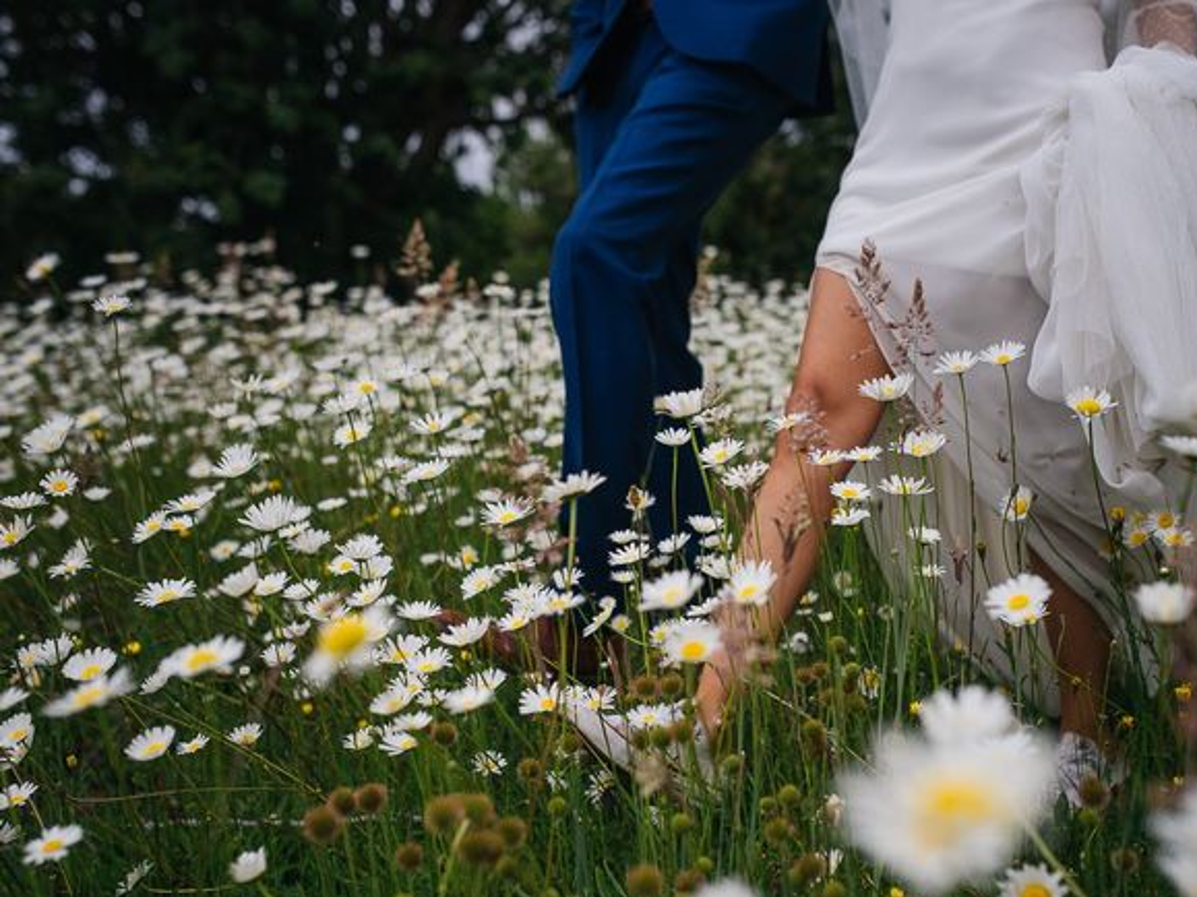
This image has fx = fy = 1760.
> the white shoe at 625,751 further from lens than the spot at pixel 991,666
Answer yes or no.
no
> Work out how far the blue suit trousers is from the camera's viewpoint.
approx. 2.49 meters
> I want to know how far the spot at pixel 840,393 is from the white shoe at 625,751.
approx. 0.54 meters
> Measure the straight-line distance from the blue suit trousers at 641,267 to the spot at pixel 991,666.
approx. 0.74 meters
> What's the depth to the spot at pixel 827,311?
approx. 2.22 meters
